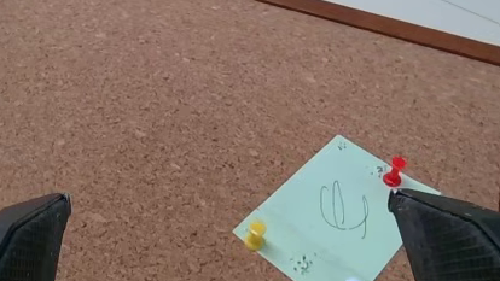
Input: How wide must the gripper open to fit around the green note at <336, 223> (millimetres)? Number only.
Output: 50
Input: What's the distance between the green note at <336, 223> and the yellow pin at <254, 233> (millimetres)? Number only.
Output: 37
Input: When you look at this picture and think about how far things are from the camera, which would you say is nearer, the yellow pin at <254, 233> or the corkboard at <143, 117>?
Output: yellow pin
